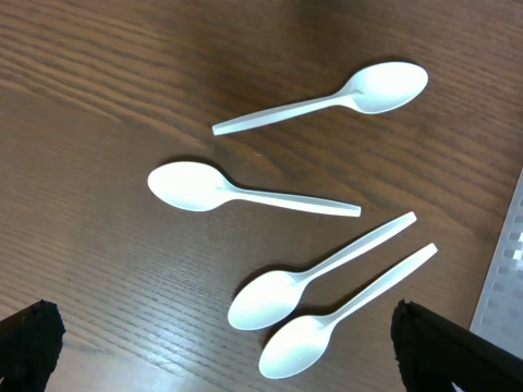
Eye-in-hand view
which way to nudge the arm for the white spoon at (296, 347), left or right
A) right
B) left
A) right
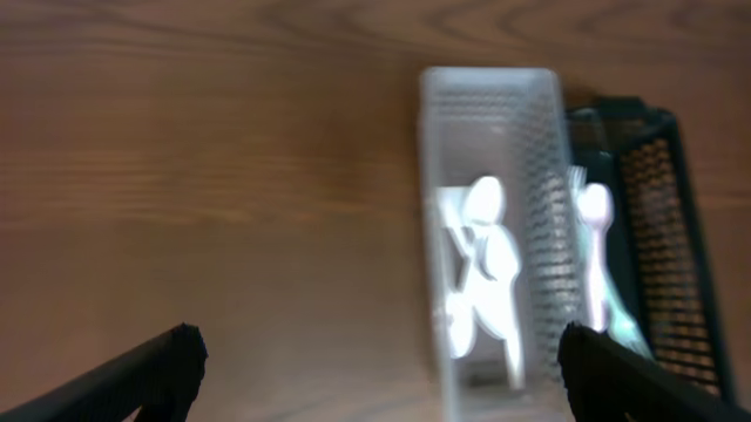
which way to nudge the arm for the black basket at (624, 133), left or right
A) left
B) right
B) right
